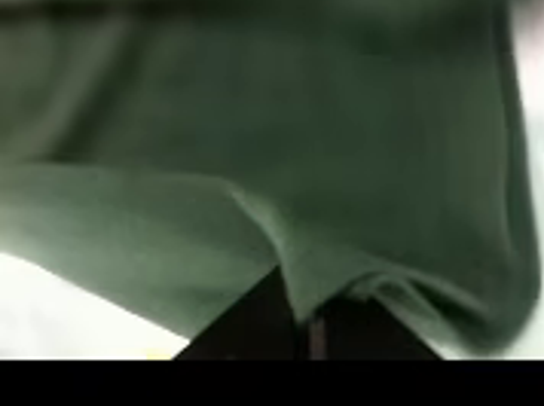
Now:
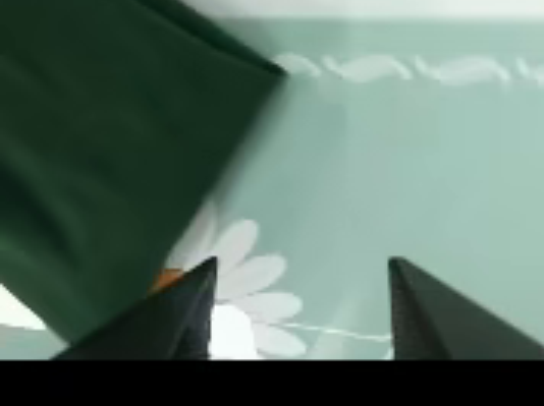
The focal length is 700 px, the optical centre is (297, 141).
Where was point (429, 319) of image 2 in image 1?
on the gripper
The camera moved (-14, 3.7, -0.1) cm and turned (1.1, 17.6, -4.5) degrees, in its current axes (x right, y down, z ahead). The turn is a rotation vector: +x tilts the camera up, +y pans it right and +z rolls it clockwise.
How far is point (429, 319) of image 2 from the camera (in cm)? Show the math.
Same point in image 1: it moves with the camera, so can't triangulate
Estimated depth ≈ 15.6 cm
